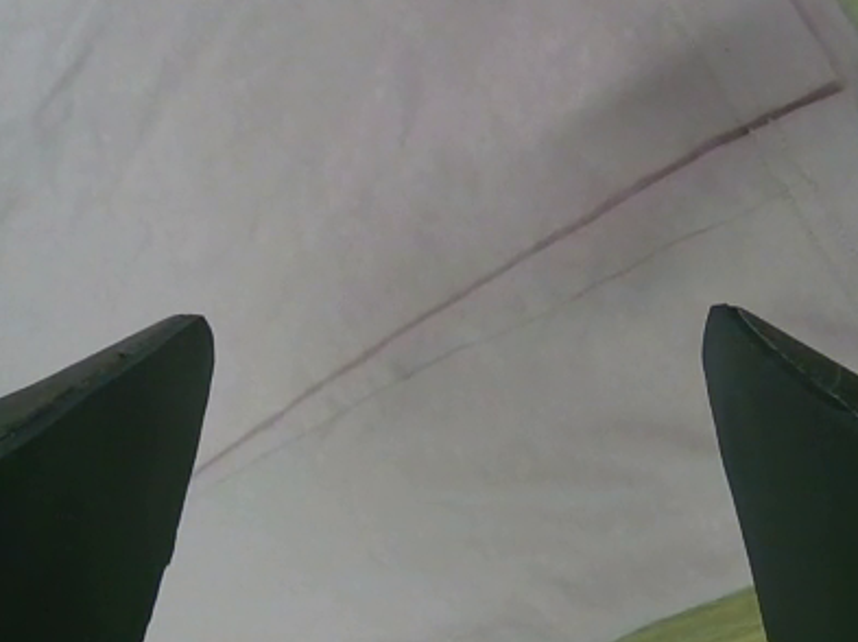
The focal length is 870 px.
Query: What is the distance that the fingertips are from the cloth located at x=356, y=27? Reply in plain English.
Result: I estimate 0.126 m.
